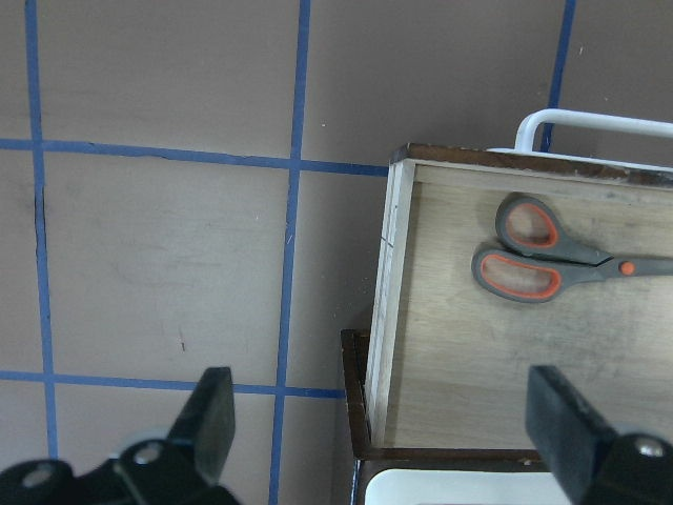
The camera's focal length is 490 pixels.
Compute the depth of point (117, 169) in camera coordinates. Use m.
About 0.463 m.
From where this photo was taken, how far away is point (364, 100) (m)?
About 0.458 m.
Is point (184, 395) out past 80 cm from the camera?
No.
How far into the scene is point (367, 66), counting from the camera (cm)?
About 45.2 cm.
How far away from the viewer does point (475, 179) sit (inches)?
About 12.9 in.
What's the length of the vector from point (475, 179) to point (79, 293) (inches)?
About 15.6 in.
